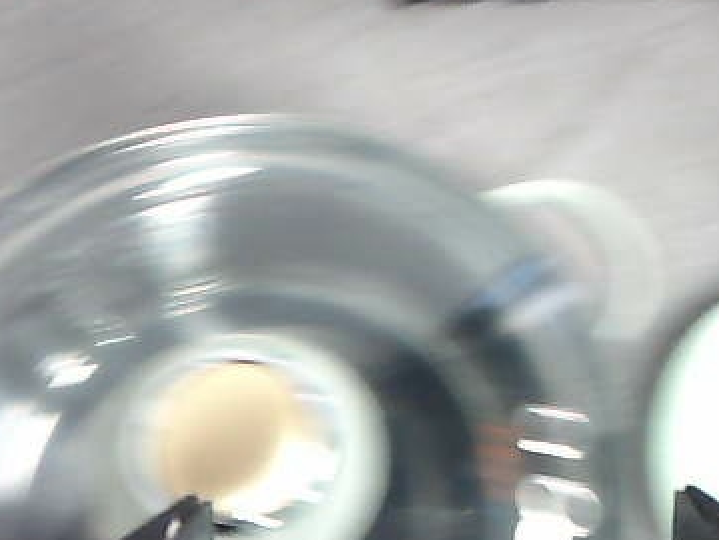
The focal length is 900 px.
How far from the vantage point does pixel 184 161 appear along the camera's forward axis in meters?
0.316

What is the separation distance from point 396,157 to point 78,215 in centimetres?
10.6

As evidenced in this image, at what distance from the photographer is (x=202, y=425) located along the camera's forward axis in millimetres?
225

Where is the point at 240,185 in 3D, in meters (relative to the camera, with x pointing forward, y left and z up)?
(0.325, 0.041, 0.030)

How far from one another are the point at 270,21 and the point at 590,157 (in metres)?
0.190

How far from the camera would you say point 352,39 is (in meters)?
0.508

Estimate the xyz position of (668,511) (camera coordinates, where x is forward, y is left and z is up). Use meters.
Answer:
(0.415, -0.146, -0.114)

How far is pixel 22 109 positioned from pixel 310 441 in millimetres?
325

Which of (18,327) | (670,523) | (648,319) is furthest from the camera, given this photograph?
(648,319)

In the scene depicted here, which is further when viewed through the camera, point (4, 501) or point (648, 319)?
point (648, 319)

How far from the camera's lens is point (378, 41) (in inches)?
19.99

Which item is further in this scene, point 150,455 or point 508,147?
point 508,147

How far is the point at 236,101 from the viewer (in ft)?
1.607

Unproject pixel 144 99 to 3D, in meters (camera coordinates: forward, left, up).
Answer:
(0.488, 0.110, 0.088)

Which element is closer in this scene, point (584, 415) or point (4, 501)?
point (584, 415)

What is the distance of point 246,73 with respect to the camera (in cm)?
49.7

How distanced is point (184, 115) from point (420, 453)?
8.80 inches

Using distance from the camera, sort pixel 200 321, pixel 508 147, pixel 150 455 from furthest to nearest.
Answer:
pixel 508 147 → pixel 200 321 → pixel 150 455

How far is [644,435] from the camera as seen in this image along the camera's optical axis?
1.409ft

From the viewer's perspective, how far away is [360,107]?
49.2 cm

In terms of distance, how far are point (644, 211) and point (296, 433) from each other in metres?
0.310

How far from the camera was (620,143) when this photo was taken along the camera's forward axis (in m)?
0.490

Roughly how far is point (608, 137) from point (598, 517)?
271 millimetres
